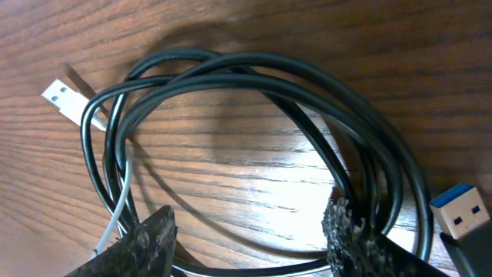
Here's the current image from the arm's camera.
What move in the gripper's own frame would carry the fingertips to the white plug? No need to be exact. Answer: 0.10 meters to the left, 0.03 meters up, 0.06 meters forward
